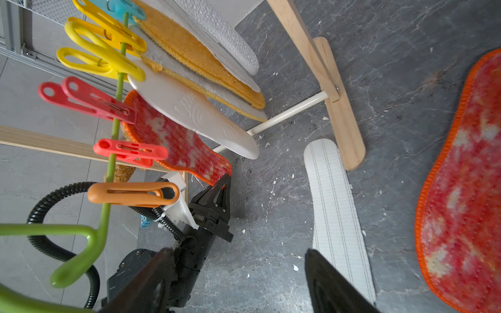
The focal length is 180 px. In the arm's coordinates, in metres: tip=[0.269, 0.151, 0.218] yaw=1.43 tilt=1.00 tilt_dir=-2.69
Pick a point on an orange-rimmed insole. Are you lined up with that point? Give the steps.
Orange-rimmed insole: at (178, 143)
Where the gripper would land if lowered straight down: (340, 232)
Error right in the picture ~ -0.141 m
Error up in the picture ~ 0.107 m
Picture right, in the arm's axes = (cos(yaw), sin(yaw)) = (cos(1.43), sin(1.43)) = (0.140, 0.990)
Picture up, in the arm's axes = (-sin(yaw), cos(yaw)) = (-0.990, 0.140)
Move = error right * picture right + error up * picture up = -0.141 * (0.140, 0.990) + 0.107 * (-0.990, 0.140) = (-0.126, -0.125) m
New position = tip + move = (0.269, 0.151) + (-0.126, -0.125) = (0.143, 0.026) m
Length of the move = sqrt((-0.126)**2 + (-0.125)**2) = 0.177 m
Lined up (within 0.02 m)? 0.177 >= 0.02, so no
